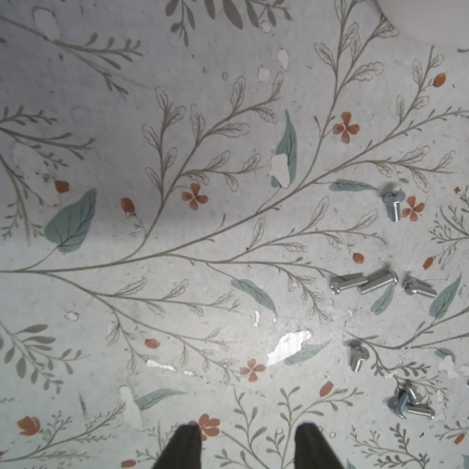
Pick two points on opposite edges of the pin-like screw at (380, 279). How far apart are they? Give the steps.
True span ~ 2.3 cm
Edges: (359, 287), (396, 274)
Span in the image = sqrt((396 - 359)**2 + (287 - 274)**2) = 39 px
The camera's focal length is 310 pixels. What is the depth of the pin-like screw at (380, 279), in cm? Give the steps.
Depth = focal length * true span / span in the image = 310 * 2.3 / 39 = 18.3 cm
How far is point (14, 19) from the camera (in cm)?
12.4
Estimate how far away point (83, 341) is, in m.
0.163
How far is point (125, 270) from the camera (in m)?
0.158
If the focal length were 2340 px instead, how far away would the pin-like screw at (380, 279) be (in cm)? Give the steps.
Depth = focal length * true span / span in the image = 2340 * 2.3 / 39 = 138.0 cm
